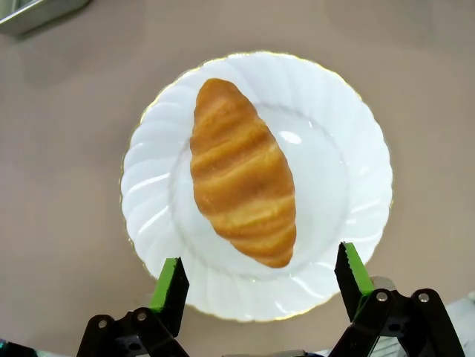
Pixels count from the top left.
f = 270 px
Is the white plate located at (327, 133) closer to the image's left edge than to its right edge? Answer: no
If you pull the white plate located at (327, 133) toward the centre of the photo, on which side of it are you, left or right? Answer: left
